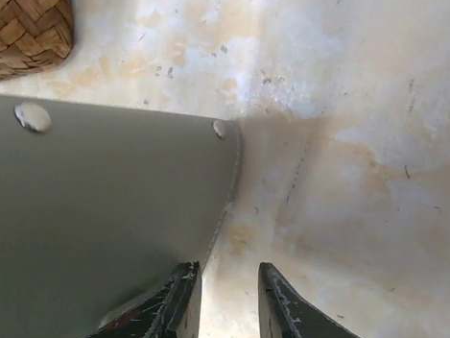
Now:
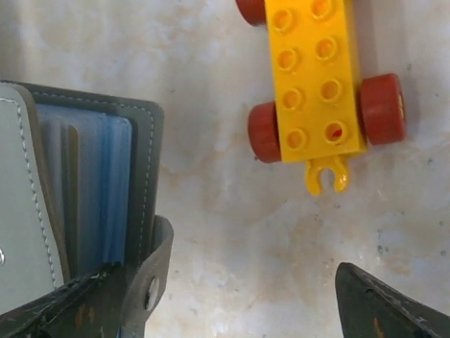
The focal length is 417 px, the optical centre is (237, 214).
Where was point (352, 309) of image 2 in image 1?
on the gripper
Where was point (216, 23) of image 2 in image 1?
out of view
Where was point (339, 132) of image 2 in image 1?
out of view
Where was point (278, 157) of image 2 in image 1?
out of view
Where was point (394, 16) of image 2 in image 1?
out of view
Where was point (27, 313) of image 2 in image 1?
on the gripper
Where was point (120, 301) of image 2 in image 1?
on the gripper
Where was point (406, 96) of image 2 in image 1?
out of view
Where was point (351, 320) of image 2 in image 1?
on the gripper
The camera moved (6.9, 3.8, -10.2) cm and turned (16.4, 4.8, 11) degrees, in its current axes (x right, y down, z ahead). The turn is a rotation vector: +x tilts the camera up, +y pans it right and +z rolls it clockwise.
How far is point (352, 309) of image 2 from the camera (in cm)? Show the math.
Match in image 1: it moves with the camera, so can't triangulate
Estimated depth ≈ 12.9 cm
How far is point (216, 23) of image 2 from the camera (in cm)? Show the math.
Match in image 1: out of view, so can't triangulate
Estimated depth ≈ 21.4 cm
